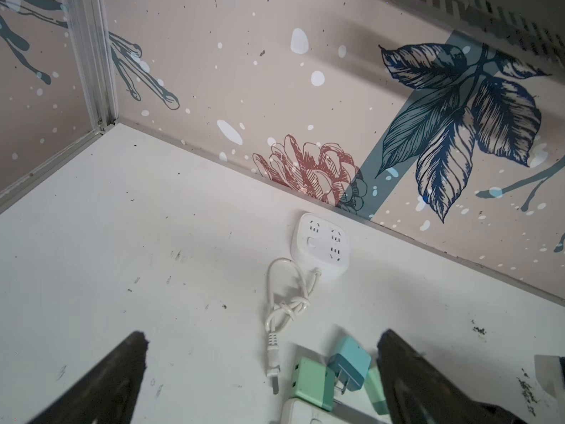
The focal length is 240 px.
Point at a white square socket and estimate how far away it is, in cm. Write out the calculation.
Location: (320, 244)
Edge pixels: (293, 234), (349, 261)
Apparent span = √((349 − 293)² + (261 − 234)²) = 62 px
Actual span ≈ 10.3 cm
Distance = focal length × actual span ÷ apparent span = 240 × 10.3 ÷ 62 = 39.9 cm
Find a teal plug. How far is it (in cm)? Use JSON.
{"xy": [351, 360], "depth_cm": 31.0}
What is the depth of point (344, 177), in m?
0.518
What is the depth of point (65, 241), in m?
0.325
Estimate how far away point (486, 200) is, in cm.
48.2
